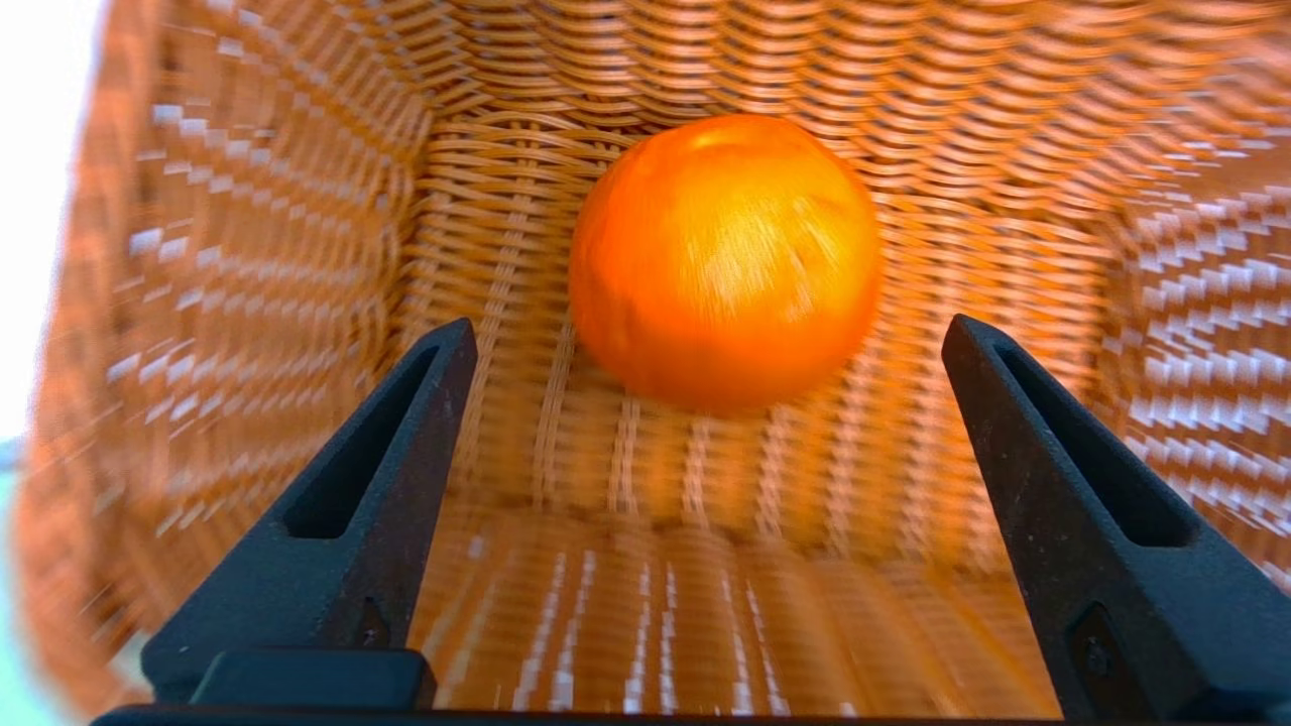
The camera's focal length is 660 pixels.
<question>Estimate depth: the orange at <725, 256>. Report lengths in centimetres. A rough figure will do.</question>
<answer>15 centimetres</answer>
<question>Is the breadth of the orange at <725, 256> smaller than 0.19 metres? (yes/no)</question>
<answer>yes</answer>
